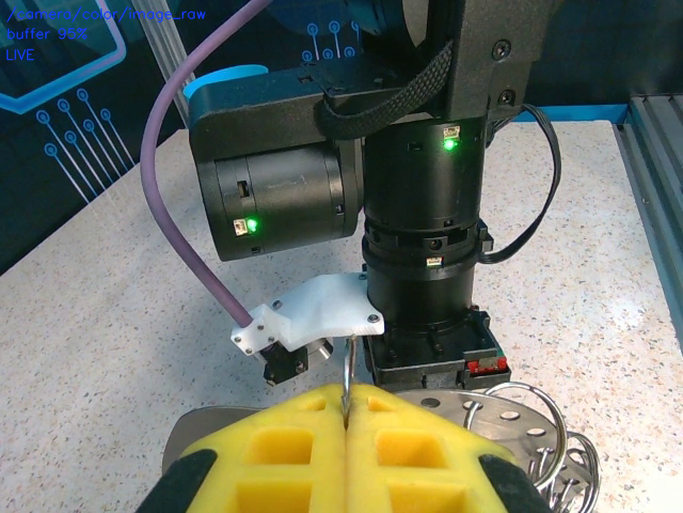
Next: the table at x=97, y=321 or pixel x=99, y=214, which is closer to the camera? the table at x=97, y=321
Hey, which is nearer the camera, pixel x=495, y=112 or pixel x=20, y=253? pixel x=495, y=112
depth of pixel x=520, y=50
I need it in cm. 12.9 cm
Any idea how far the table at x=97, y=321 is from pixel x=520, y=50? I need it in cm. 43.8 cm
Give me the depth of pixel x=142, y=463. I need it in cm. 29.8 cm
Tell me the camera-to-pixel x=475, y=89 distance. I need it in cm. 13.5 cm
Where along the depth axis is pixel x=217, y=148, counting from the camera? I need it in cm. 14.5 cm
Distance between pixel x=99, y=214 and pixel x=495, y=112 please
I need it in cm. 59.2 cm
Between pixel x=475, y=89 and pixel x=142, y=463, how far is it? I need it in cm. 32.2 cm
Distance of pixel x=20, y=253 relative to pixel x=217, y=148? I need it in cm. 54.9 cm
